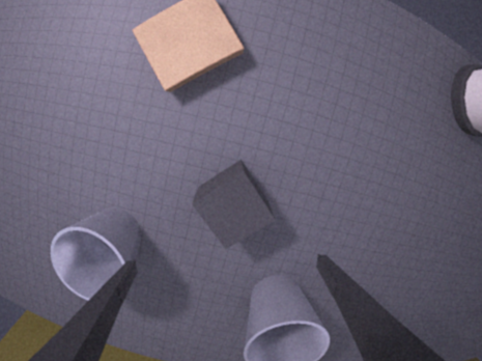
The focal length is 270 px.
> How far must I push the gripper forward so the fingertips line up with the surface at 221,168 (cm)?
12.8 centimeters
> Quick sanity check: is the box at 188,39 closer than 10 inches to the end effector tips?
yep
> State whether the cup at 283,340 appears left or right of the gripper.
right
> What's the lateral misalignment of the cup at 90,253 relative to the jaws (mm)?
left by 144 millimeters
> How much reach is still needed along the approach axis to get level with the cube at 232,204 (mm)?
78 millimeters
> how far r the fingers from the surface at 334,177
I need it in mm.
169 millimeters
